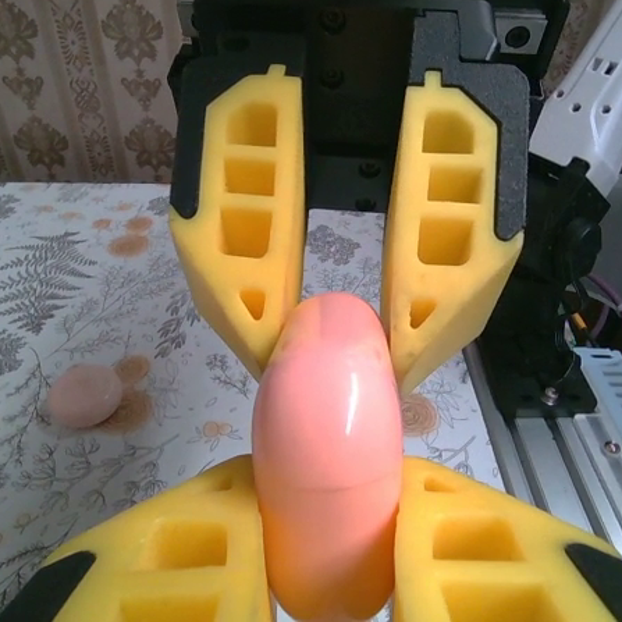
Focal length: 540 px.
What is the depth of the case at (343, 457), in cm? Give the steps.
Physical span ≈ 2.0 cm
Opposite edges: (252, 457), (402, 457)
Span in the image = 402 − 252 = 150 px
Distance = focal length × physical span / span in the image = 540 × 2.0 / 150 = 7.2 cm
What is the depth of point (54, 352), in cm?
42.6
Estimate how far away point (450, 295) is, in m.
0.103
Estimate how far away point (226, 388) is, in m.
0.401
